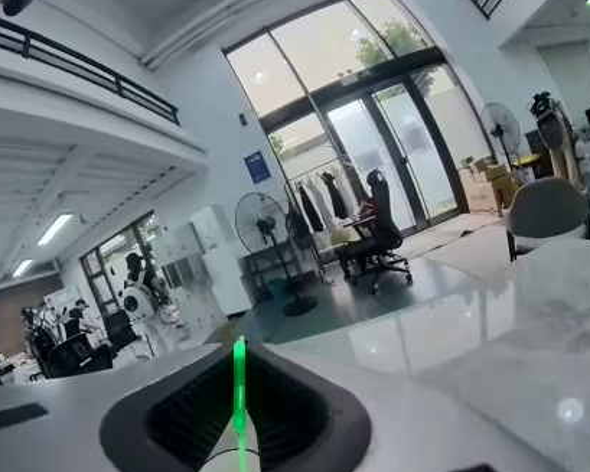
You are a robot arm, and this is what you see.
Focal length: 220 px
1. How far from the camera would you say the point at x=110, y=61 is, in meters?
1.879 meters.
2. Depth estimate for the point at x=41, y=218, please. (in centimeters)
183.7 centimeters.
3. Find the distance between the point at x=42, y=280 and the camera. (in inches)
113.7 inches.
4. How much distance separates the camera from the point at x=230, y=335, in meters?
2.412 meters.
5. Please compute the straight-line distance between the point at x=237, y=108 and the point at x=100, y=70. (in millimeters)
2067 millimeters.
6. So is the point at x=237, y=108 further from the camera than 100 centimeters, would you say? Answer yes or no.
Yes.
